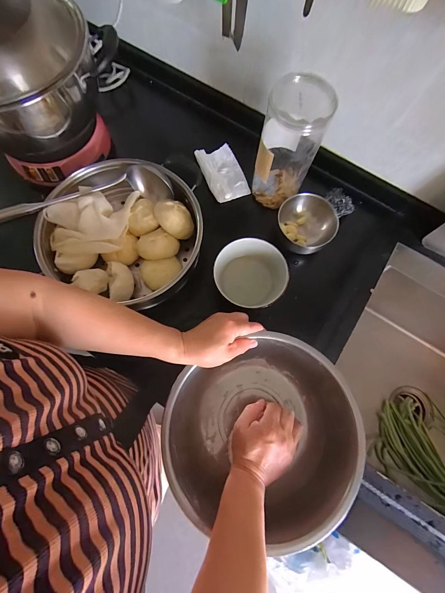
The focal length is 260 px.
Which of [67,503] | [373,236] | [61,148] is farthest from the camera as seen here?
[373,236]

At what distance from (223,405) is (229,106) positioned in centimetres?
63.6

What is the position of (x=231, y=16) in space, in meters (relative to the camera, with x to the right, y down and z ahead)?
(0.014, -0.400, 0.379)

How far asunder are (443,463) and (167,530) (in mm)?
956

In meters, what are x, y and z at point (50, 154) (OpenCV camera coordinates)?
(-0.309, -0.256, 0.477)

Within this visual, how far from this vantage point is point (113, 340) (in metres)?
0.326

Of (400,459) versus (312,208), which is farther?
(400,459)

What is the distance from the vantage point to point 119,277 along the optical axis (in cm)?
45.7

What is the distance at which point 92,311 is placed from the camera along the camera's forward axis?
0.311 meters

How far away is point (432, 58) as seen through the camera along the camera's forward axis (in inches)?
14.27

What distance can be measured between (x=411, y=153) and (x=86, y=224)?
593 mm

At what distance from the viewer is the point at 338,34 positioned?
394 mm

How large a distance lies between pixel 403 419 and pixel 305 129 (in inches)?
24.85

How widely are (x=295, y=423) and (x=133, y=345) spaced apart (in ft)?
0.856

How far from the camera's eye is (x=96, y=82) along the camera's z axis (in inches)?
24.16

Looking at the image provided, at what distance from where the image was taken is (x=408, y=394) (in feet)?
2.088

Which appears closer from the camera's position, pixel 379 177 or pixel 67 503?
pixel 67 503

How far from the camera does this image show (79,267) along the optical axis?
0.469 m

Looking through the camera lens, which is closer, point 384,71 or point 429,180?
point 384,71

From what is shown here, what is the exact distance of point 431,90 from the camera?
0.395m

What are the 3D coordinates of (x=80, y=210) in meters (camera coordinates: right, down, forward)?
(-0.248, -0.150, 0.464)

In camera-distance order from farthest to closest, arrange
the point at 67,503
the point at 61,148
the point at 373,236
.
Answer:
the point at 373,236
the point at 61,148
the point at 67,503

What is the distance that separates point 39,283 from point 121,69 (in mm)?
610
